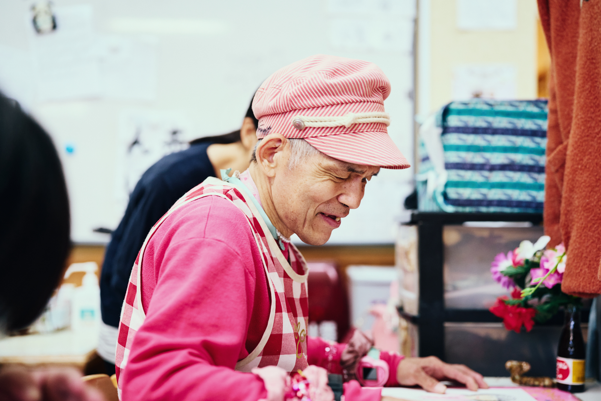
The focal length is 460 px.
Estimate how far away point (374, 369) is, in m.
1.194
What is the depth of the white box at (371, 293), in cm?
240.0
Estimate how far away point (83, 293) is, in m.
2.195
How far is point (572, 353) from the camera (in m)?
1.170
